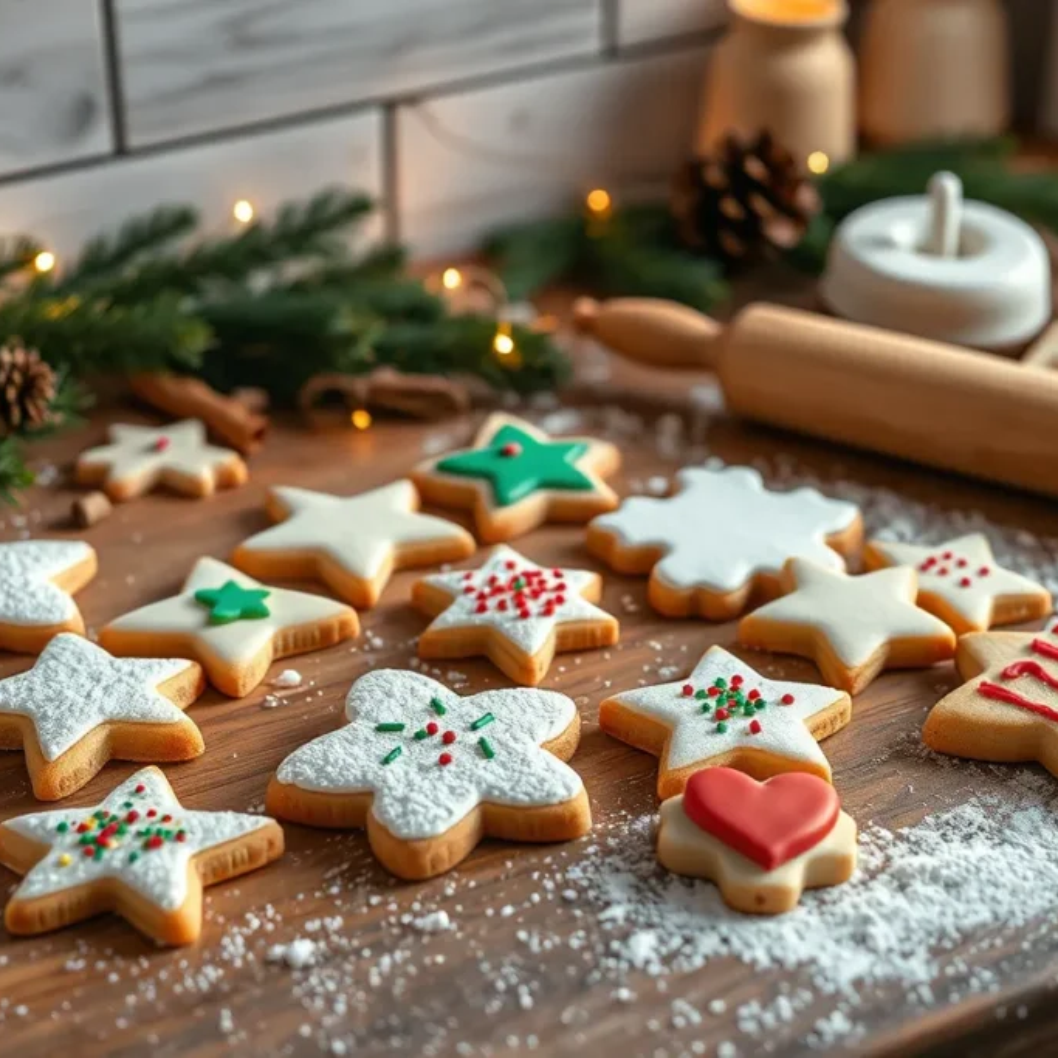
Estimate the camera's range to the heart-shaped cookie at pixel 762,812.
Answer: The heart-shaped cookie at pixel 762,812 sits about 77.0 centimeters away.
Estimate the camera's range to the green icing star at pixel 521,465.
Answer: The green icing star at pixel 521,465 sits about 92.5 centimeters away.
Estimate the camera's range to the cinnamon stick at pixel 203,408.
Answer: The cinnamon stick at pixel 203,408 sits about 96.3 centimeters away.
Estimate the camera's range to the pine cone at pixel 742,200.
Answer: The pine cone at pixel 742,200 sits about 106.5 centimeters away.
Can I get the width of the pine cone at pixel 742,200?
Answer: I'd estimate 5.8 centimeters.
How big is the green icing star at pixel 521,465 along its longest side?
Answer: It comes to about 5.3 centimeters.
